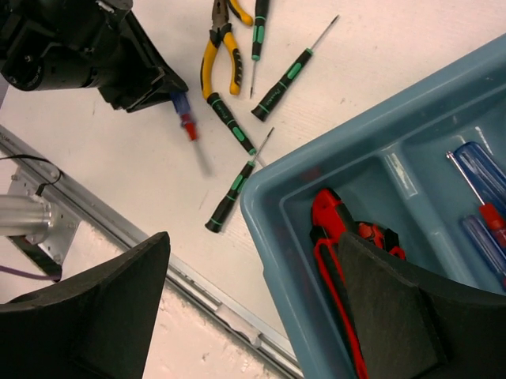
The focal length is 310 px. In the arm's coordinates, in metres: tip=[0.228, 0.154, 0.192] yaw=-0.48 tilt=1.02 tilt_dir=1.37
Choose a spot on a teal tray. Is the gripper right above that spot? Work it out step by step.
Teal tray: pixel (273, 229)
Spot straight below the gripper: (325, 234)
Error right in the image ≈ -0.037 m
Error up in the image ≈ 0.006 m
Image right, in the arm's axes = (cos(yaw), sin(yaw)) = (cos(-0.48), sin(-0.48)) = (0.887, -0.462)
Image up, in the arm's axes = (-sin(yaw), cos(yaw)) = (0.462, 0.887)
Move = error right × image right + error up × image up = -0.037 × (0.887, -0.462) + 0.006 × (0.462, 0.887) = (-0.030, 0.022) m
Goal = tip + move = (0.228, 0.154) + (-0.030, 0.022) = (0.198, 0.176) m
Distance to move = √((-0.030)² + 0.022²) = 0.037 m
Lined up (within 0.02 m)? 0.037 ≥ 0.02, so no
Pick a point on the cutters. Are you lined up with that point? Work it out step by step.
Cutters: pixel (327, 214)
Spot straight below the gripper: (325, 234)
Error right in the image ≈ 0.003 m
Error up in the image ≈ 0.020 m
Image right, in the arm's axes = (cos(yaw), sin(yaw)) = (cos(-0.48), sin(-0.48)) = (0.887, -0.462)
Image up, in the arm's axes = (-sin(yaw), cos(yaw)) = (0.462, 0.887)
Move = error right × image right + error up × image up = 0.003 × (0.887, -0.462) + 0.020 × (0.462, 0.887) = (0.012, 0.016) m
Goal = tip + move = (0.228, 0.154) + (0.012, 0.016) = (0.240, 0.170) m
Distance to move = √(0.012² + 0.016²) = 0.02000 m
Lined up (within 0.02 m)? 0.02000 ≥ 0.02, so no
